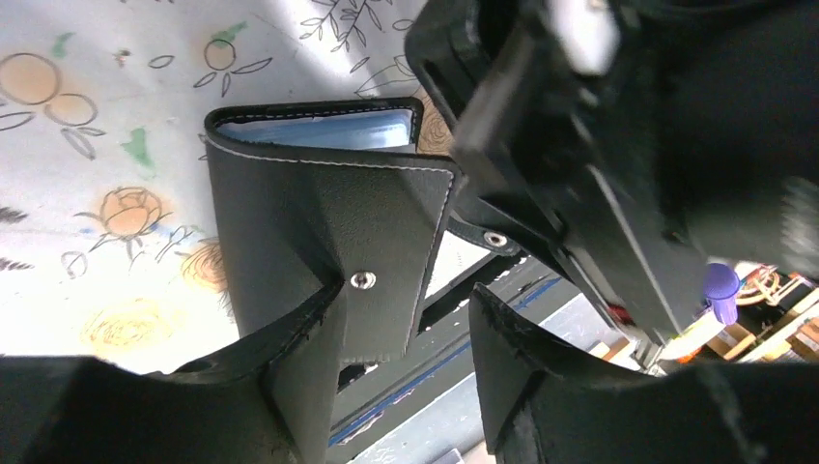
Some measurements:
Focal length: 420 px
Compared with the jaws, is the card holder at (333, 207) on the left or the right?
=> Left, judging by the image.
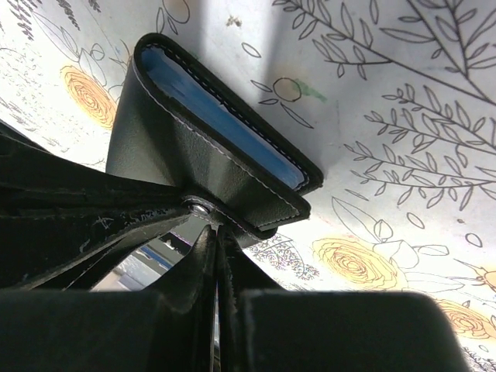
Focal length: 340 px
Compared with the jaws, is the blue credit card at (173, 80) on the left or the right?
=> Left, judging by the image.
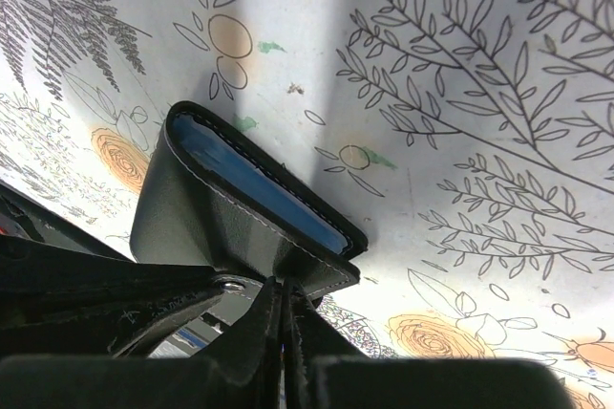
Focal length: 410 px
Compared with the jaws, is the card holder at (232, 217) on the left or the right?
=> Left, judging by the image.
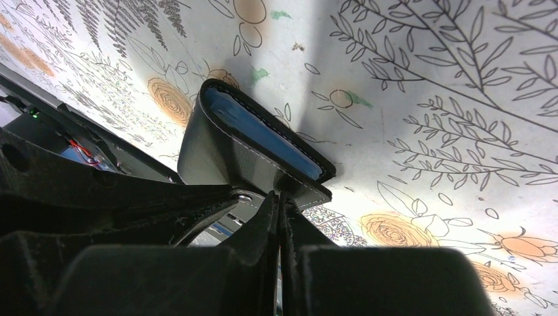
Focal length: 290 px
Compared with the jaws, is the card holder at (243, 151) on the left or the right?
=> Left, judging by the image.
